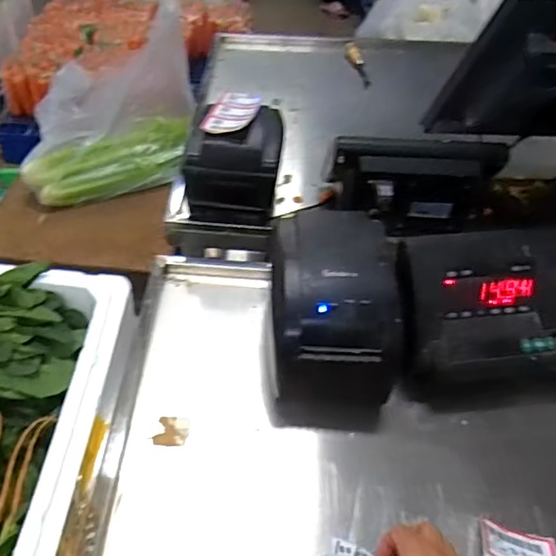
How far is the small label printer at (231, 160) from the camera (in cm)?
89.3
